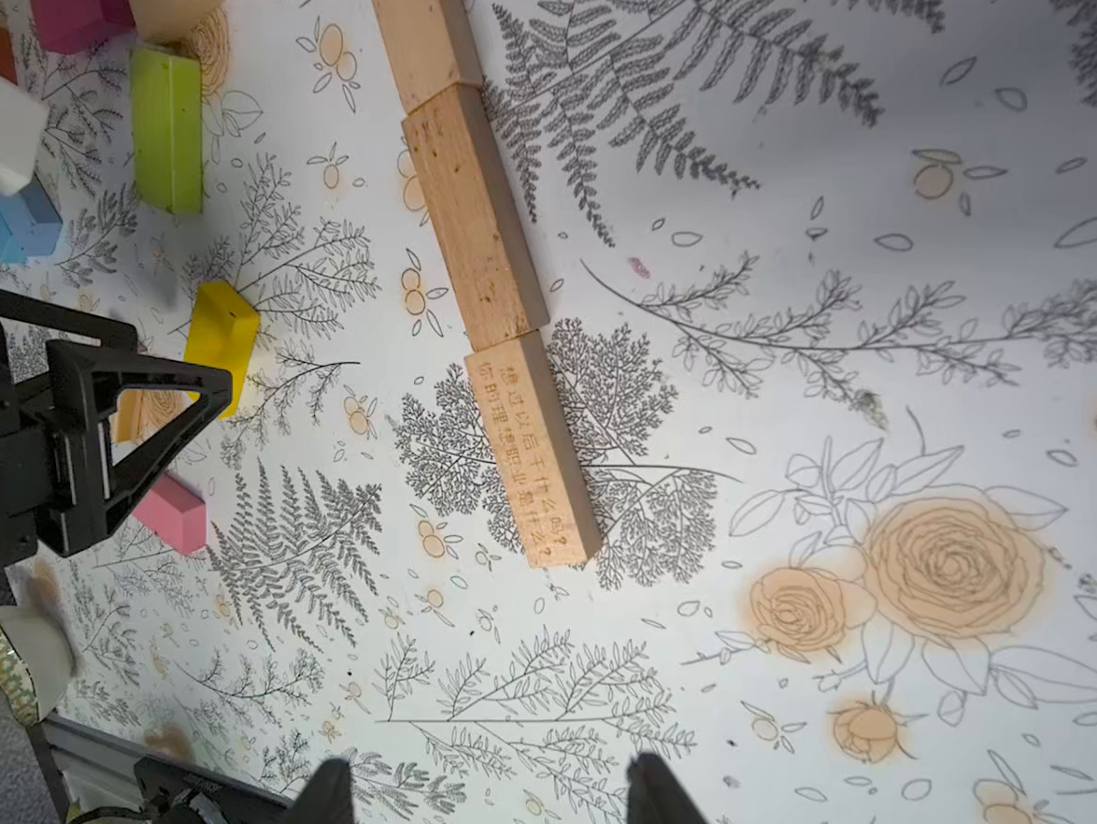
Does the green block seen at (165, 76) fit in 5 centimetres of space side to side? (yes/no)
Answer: Yes
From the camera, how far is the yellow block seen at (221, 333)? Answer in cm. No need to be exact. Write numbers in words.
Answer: Twenty-nine centimetres
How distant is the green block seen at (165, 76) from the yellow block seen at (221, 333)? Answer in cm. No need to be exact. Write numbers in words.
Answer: Ten centimetres
